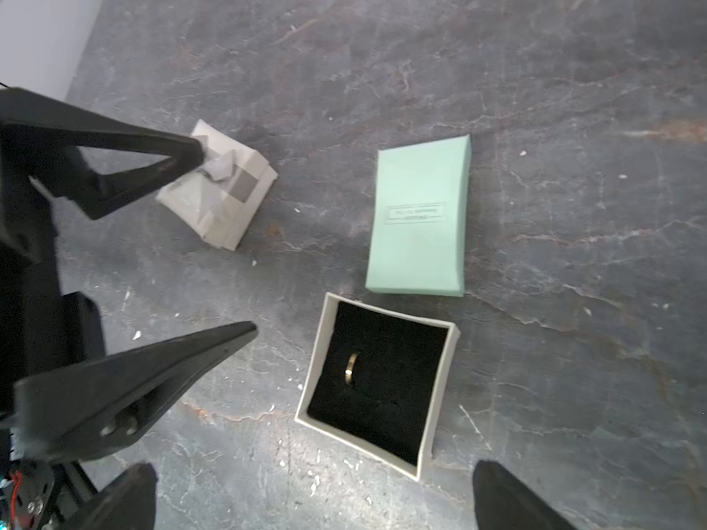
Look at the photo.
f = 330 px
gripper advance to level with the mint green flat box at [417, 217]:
117 mm.
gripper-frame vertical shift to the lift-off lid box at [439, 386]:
Down by 28 mm.
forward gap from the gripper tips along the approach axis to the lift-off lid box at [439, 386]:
69 mm.
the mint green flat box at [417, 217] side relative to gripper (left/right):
Right.
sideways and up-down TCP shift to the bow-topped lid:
Left by 66 mm; up by 33 mm.
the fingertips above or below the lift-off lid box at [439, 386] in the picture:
Below.
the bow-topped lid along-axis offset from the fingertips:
189 mm.
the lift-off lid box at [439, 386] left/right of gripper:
Right.
